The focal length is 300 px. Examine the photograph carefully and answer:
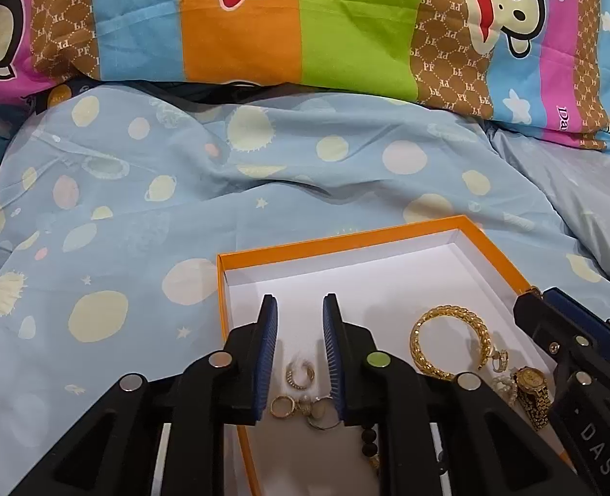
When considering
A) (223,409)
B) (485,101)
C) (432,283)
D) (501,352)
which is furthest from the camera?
(485,101)

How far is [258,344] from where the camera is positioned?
9.0cm

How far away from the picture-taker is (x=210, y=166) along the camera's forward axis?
0.267 meters

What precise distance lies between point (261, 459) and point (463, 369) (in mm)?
129

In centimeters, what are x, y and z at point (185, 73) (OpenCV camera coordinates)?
(-13.8, -19.9, 28.1)

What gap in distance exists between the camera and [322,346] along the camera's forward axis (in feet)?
0.577

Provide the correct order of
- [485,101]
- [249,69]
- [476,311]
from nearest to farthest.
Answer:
[476,311]
[249,69]
[485,101]

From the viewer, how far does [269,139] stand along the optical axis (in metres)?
0.321

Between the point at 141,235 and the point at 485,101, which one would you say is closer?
the point at 141,235

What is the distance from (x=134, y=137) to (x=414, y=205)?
32.5 cm

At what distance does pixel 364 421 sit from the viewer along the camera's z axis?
0.226 ft

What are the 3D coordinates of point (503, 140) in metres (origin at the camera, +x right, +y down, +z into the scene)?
(0.312, -0.160, 0.370)

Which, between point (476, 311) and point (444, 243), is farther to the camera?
point (444, 243)

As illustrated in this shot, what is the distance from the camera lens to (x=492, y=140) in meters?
0.381

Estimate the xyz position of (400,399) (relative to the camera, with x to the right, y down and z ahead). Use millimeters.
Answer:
(23, 37, 64)

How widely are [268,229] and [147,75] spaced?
25.5 cm

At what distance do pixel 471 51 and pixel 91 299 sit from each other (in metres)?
0.522

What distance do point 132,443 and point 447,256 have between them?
0.811 ft

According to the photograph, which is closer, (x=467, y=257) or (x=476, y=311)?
(x=476, y=311)

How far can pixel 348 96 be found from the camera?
312 mm

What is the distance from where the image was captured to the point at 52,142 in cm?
27.7

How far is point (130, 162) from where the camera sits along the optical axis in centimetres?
30.5

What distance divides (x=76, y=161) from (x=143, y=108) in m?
0.114
